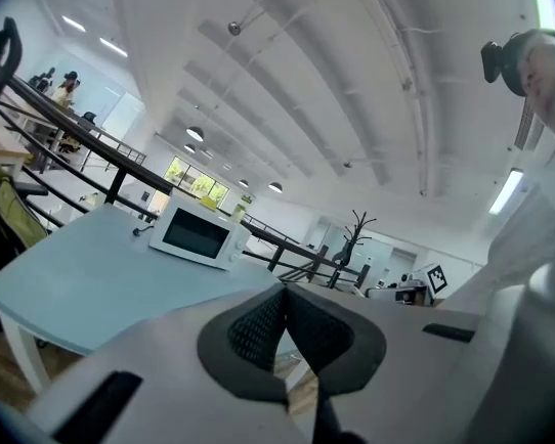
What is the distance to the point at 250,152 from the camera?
6145 millimetres

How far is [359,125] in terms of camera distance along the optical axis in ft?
8.279

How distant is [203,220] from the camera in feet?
2.195

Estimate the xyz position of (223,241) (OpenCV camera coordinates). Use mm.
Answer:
(-269, 102, 758)

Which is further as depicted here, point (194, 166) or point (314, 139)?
point (194, 166)

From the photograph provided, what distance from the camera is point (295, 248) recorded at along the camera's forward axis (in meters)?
1.627

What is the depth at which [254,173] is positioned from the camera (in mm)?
7067

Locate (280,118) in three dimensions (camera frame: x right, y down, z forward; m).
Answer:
(0.053, -2.841, 3.694)

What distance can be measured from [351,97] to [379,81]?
0.623 meters

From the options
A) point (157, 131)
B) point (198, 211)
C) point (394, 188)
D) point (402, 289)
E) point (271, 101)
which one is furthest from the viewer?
point (157, 131)

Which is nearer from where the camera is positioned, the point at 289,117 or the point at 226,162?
the point at 289,117

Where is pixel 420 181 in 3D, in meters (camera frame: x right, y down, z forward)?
(3.140, -0.834, 2.572)

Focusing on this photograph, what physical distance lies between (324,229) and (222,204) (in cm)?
457.9

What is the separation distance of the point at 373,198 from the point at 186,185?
7290 millimetres

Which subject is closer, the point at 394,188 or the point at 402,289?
the point at 402,289

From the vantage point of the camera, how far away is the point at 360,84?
1.744m

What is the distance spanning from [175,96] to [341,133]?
5.462 meters

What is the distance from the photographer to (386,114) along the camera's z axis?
198.1 cm

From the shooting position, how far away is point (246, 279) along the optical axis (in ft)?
2.807

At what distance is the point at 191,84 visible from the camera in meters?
3.255

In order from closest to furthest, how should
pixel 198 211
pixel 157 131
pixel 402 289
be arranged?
pixel 402 289 → pixel 198 211 → pixel 157 131

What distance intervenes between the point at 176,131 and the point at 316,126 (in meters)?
5.783

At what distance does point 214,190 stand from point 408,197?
23.890ft
